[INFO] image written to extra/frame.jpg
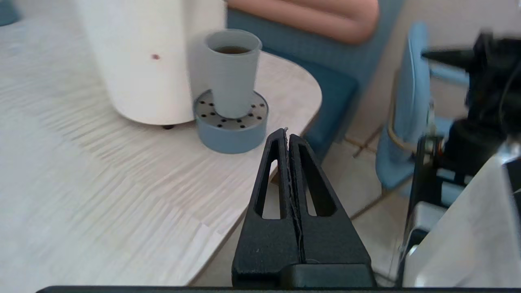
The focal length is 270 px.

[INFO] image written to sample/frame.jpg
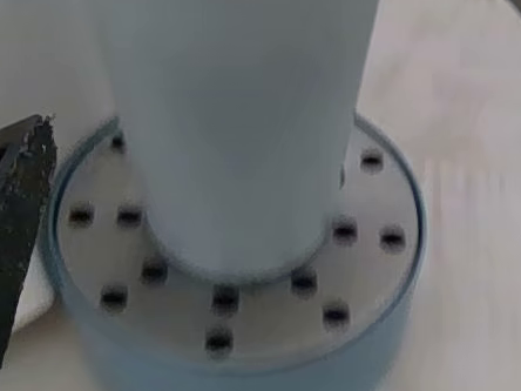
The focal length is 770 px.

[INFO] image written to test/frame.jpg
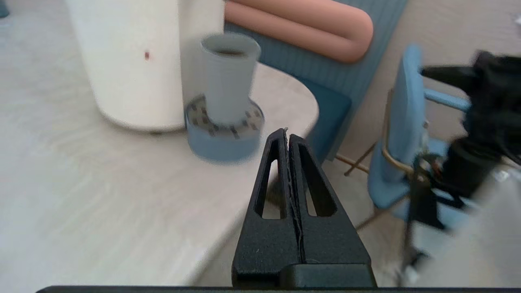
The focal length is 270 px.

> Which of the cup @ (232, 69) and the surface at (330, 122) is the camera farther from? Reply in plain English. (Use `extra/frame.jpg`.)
The surface at (330, 122), it's more distant.
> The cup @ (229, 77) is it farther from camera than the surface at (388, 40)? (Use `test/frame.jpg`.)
No
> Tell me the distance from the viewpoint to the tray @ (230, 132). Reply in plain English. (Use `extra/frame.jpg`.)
Roughly 400 mm from the viewpoint.
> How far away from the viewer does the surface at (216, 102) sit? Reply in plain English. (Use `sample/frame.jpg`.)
Roughly 177 mm.
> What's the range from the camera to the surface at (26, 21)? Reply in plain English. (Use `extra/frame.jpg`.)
Estimated at 695 mm.
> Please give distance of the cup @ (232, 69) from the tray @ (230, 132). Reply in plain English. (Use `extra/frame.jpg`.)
It's about 94 mm.
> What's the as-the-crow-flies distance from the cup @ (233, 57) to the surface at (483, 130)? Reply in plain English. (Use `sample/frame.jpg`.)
~214 mm
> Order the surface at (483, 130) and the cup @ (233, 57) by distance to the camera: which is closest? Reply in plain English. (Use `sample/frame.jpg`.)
The cup @ (233, 57) is in front.
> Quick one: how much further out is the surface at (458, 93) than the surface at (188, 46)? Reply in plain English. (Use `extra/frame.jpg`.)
It's 744 mm deeper.
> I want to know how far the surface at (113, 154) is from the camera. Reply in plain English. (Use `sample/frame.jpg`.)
It's 266 mm away.
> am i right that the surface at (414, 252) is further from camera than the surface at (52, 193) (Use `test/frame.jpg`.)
Yes
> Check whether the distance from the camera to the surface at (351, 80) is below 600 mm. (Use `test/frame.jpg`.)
No
